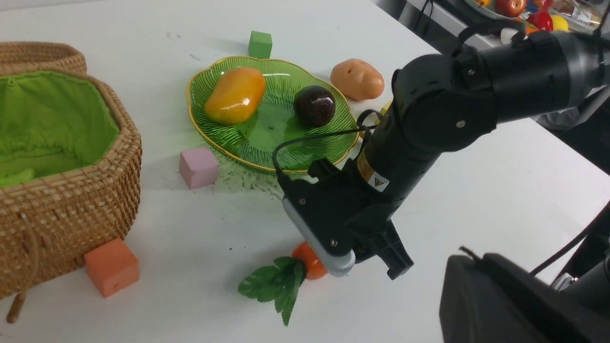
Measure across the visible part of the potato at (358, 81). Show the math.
Physical size ≈ 8.3 cm
Edges: (340, 63), (375, 98)
Apparent size = √((375 − 340)² + (98 − 63)²) = 49 px
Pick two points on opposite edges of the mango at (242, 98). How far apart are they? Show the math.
Physical size ≈ 6.3 cm
Edges: (216, 84), (257, 107)
Apparent size = √((257 − 216)² + (107 − 84)²) = 47 px
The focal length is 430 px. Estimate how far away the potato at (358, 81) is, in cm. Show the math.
Distance = focal length × physical size ÷ apparent size = 430 × 8.3 ÷ 49 = 72.8 cm
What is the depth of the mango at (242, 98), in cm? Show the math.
Distance = focal length × physical size ÷ apparent size = 430 × 6.3 ÷ 47 = 57.6 cm
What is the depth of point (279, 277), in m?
0.42
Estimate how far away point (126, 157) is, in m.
0.38
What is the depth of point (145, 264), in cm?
45.1
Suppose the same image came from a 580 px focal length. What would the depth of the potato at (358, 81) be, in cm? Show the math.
Distance = focal length × physical size ÷ apparent size = 580 × 8.3 ÷ 49 = 98.2 cm
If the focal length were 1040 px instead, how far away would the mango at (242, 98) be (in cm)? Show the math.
Distance = focal length × physical size ÷ apparent size = 1040 × 6.3 ÷ 47 = 139.4 cm
